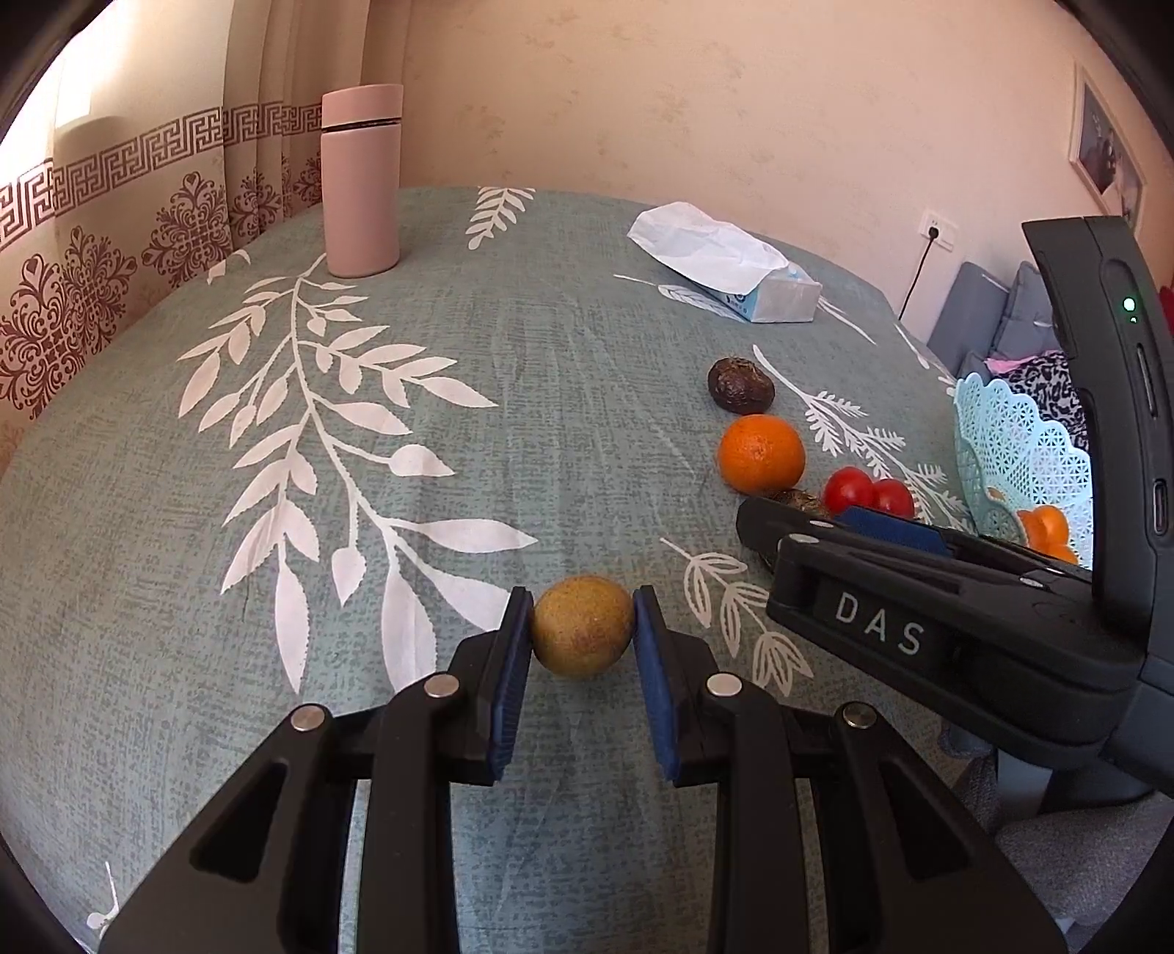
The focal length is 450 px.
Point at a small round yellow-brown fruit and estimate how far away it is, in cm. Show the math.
Pixel: (582, 635)
Edges: (579, 575), (585, 678)
Size in the image = √((585 - 579)² + (678 - 575)²) = 103 px
Real size ≈ 2.7 cm
Distance from the camera = focal length · real size / size in the image = 450 · 2.7 / 103 = 11.8 cm
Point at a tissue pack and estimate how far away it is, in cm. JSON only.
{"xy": [734, 265], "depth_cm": 30.5}
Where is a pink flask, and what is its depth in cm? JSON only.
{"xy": [362, 180], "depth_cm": 25.1}
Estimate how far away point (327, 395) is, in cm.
19.9
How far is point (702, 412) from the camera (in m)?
0.235
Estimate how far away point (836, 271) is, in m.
0.474
